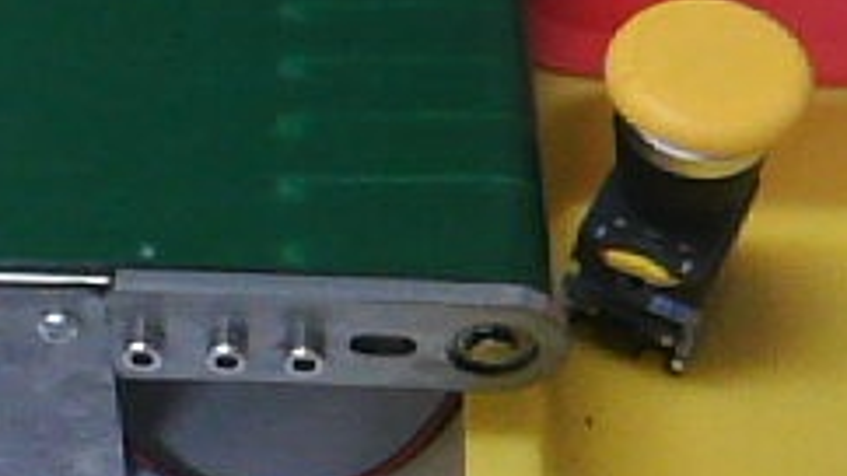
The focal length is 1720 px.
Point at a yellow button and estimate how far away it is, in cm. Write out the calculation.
Pixel: (708, 78)
Opposite edges: (607, 78), (810, 78)
Size in pixels = 810 - 607 = 203 px
True size ≈ 3.7 cm
Depth = focal length · true size / size in pixels = 1720 · 3.7 / 203 = 31.3 cm
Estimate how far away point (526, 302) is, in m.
0.296
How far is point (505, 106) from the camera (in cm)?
32.5
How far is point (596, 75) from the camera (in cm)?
38.2
